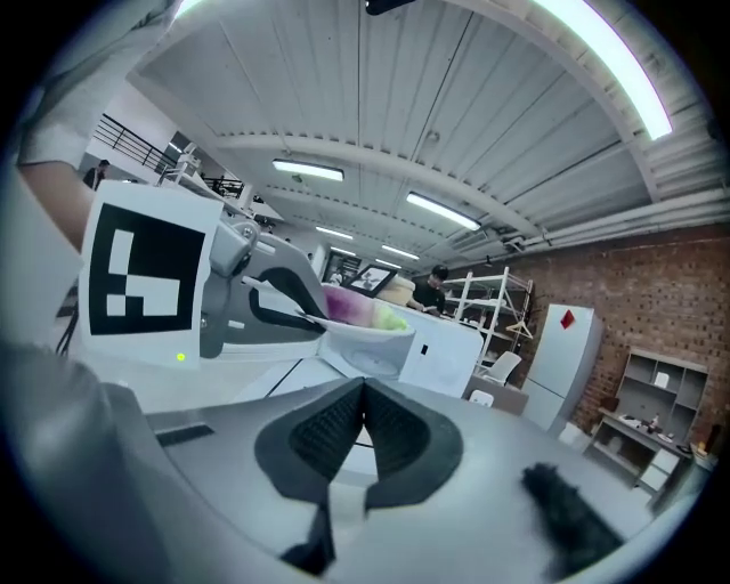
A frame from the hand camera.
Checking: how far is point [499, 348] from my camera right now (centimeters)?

Approximately 220.8 cm

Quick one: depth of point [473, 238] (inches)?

Approximately 115.2 in

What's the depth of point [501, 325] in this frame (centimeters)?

Approximately 226.4 cm

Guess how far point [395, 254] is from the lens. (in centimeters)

Approximately 443.4 cm

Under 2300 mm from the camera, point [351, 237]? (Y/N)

N

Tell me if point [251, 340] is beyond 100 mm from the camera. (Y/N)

Y

